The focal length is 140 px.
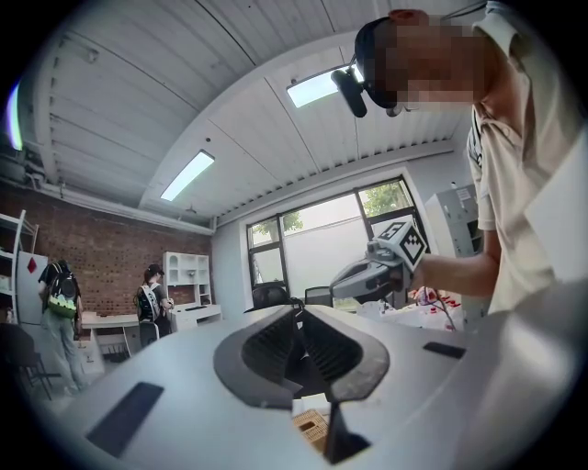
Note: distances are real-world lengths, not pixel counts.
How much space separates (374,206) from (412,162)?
105.8 cm

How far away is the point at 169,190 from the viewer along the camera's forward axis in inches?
58.51

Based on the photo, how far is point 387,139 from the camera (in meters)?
1.655

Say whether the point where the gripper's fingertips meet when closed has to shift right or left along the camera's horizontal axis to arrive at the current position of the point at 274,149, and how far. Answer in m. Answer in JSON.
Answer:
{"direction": "left", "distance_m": 0.303}

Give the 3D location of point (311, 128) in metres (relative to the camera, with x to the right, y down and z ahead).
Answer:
(0.200, -1.341, 1.456)

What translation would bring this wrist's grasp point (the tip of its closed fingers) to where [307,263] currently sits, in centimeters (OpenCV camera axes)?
(21.7, 49.6, 254.2)

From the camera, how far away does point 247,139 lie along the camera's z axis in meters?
1.474

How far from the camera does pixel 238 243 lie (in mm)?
3018

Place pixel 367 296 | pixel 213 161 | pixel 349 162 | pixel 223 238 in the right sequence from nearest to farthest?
pixel 367 296
pixel 213 161
pixel 349 162
pixel 223 238

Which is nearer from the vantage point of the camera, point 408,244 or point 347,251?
point 408,244

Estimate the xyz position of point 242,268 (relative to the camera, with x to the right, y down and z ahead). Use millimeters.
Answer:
(-1171, 716, 2866)

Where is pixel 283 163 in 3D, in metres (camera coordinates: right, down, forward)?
(-0.193, -1.132, 2.020)

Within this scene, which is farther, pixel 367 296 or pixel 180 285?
pixel 180 285

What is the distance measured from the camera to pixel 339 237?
8.146 feet

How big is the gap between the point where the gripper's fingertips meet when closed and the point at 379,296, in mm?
202

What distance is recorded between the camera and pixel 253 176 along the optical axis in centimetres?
217.4

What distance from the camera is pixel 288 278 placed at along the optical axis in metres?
2.727

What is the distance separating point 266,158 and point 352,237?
6.329 feet

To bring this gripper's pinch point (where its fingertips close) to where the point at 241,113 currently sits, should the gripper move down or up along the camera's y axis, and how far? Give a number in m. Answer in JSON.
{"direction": "up", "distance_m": 1.352}

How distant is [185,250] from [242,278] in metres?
1.549

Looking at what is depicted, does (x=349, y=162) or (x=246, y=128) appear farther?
(x=349, y=162)

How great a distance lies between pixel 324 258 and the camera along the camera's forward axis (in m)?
2.531

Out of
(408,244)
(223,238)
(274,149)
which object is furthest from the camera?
(223,238)

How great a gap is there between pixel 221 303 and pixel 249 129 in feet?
11.611

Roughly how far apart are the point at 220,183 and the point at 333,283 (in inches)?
100.28

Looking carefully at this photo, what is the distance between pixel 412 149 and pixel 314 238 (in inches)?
95.88

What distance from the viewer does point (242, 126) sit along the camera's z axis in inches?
50.18
